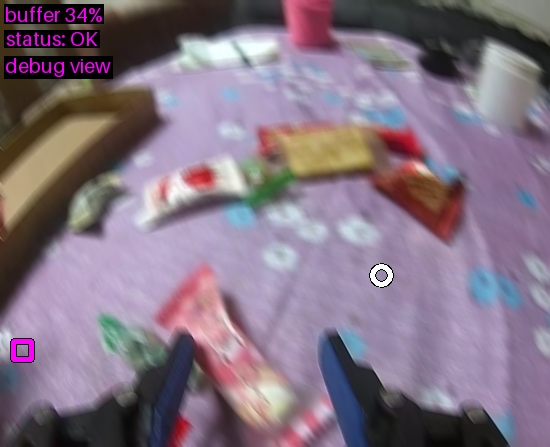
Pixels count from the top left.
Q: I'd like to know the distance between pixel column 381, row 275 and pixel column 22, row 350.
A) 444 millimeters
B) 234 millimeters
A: B) 234 millimeters
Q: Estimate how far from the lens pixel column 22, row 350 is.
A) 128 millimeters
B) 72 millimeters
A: A) 128 millimeters
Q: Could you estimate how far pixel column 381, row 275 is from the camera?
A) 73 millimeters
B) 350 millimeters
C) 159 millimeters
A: C) 159 millimeters
